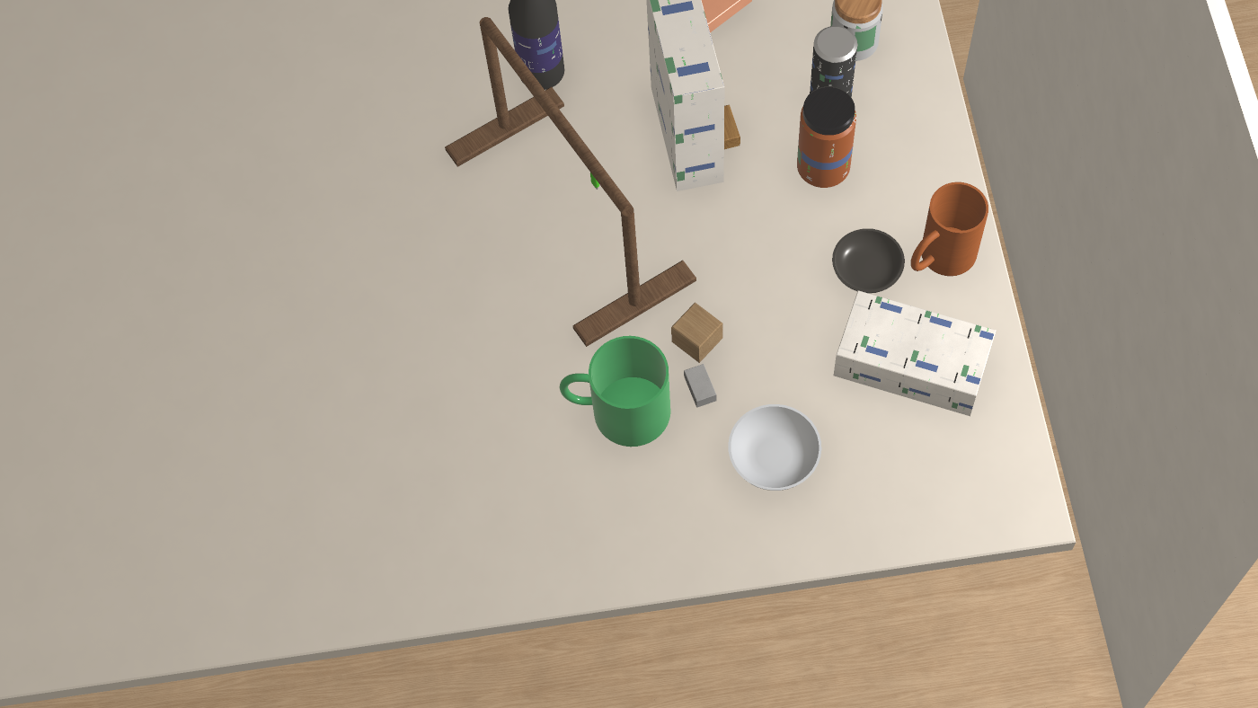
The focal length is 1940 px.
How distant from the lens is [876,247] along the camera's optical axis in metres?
2.38

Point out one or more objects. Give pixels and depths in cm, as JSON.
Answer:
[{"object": "box", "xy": [686, 91], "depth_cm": 223.7}, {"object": "bowl", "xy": [775, 446], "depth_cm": 227.5}]

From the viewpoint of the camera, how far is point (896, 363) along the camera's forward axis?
7.391 ft

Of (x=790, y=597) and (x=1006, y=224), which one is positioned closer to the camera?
(x=790, y=597)

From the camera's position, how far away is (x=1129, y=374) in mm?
2702

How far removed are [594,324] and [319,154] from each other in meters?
0.44

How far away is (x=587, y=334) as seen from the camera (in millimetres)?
2338

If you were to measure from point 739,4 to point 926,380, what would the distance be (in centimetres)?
60.0

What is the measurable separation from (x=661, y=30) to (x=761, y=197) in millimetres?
268

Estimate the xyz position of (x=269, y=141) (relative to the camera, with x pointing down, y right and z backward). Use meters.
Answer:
(-0.272, -0.461, -2.487)

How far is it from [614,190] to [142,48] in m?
0.77

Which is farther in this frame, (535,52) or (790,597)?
(790,597)

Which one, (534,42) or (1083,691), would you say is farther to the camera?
(1083,691)

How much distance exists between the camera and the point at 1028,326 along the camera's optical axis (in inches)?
128.84

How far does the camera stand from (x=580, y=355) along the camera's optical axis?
7.677 feet

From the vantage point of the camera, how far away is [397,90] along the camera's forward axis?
251.3 centimetres

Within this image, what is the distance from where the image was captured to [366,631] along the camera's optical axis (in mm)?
2203

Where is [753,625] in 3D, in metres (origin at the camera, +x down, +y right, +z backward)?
(0.432, 0.198, -3.085)
